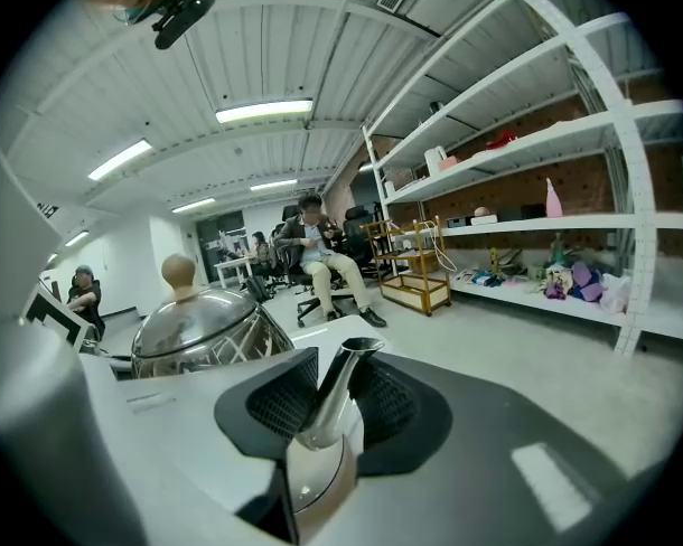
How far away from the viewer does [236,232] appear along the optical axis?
4401mm

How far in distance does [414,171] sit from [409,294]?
1.572 metres

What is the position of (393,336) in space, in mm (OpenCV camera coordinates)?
(336, 410, 1040)

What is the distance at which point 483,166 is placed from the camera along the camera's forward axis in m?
0.775

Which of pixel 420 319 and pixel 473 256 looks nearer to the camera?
pixel 420 319

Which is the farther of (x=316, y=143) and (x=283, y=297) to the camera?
(x=316, y=143)

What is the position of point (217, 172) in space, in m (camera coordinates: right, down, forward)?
(-2.678, -2.166, 2.868)

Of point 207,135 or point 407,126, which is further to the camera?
point 207,135

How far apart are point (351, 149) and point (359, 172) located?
1.043 m

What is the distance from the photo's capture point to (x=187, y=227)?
3968mm

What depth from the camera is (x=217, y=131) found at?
1.737 meters

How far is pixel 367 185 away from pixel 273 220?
3.225 m

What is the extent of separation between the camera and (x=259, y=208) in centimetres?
438.2

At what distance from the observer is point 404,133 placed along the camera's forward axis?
1.593m

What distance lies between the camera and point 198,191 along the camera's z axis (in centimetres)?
327.0

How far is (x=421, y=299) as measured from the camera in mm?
1161

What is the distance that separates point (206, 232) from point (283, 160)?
3.179 metres
